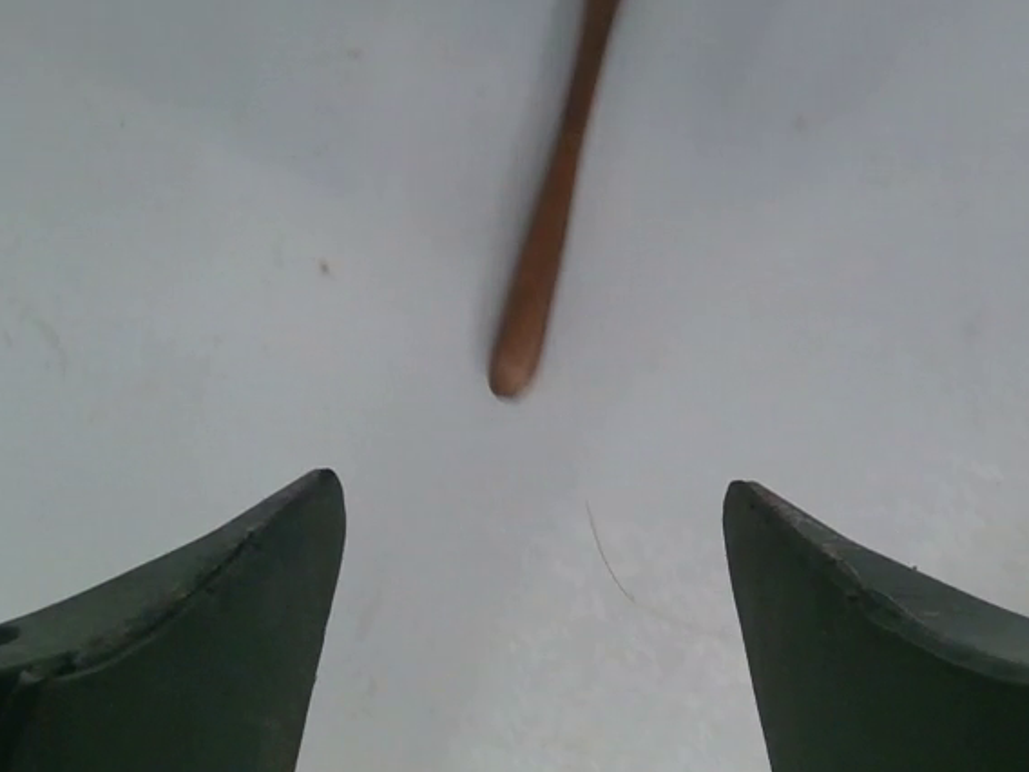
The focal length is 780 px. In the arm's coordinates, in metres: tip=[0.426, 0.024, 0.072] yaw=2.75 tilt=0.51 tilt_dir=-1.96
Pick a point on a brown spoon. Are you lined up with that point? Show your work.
Brown spoon: at (535, 276)
Spot straight below the gripper: (530, 394)
Offset right in the image: about 0.001 m
Offset up in the image: about 0.033 m
Image right, in the arm's axes = (cos(yaw), sin(yaw)) = (cos(2.75), sin(2.75)) = (-0.924, 0.382)
Image up, in the arm's axes = (-sin(yaw), cos(yaw)) = (-0.382, -0.924)
Move = offset right * image right + offset up * image up = 0.001 * (-0.924, 0.382) + 0.033 * (-0.382, -0.924) = (-0.014, -0.030) m
New position = tip + move = (0.426, 0.024) + (-0.014, -0.030) = (0.412, -0.006) m
Distance to move = sqrt((-0.014)^2 + (-0.030)^2) = 0.033 m
Lined up (within 0.02 m)? 0.033 >= 0.02, so no
